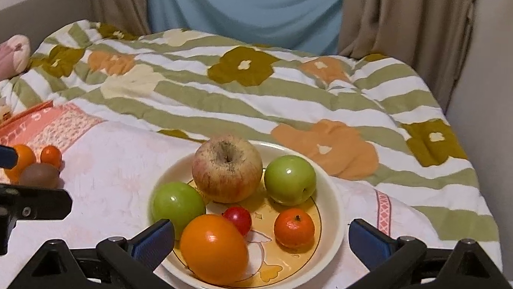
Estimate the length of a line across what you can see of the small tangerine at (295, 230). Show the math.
Physical span ≈ 4.0 cm
Opposite edges: (273, 230), (315, 230)
Span in pixels = 315 - 273 = 42 px
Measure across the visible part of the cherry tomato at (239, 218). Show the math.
Physical span ≈ 2.7 cm
Opposite edges: (229, 208), (250, 229)
Span in pixels = √((250 - 229)² + (229 - 208)²) = 30 px
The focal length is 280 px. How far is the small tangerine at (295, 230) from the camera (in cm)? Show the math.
Distance from the camera = focal length × physical span / span in pixels = 280 × 4.0 / 42 = 26.7 cm
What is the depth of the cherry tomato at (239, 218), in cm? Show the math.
Distance from the camera = focal length × physical span / span in pixels = 280 × 2.7 / 30 = 25.2 cm
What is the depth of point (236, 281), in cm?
21.4
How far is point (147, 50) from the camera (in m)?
1.205
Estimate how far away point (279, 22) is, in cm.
139.1
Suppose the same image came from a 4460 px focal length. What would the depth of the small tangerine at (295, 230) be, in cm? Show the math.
Distance from the camera = focal length × physical span / span in pixels = 4460 × 4.0 / 42 = 424.8 cm
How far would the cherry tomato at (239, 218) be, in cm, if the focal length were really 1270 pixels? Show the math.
Distance from the camera = focal length × physical span / span in pixels = 1270 × 2.7 / 30 = 114.3 cm
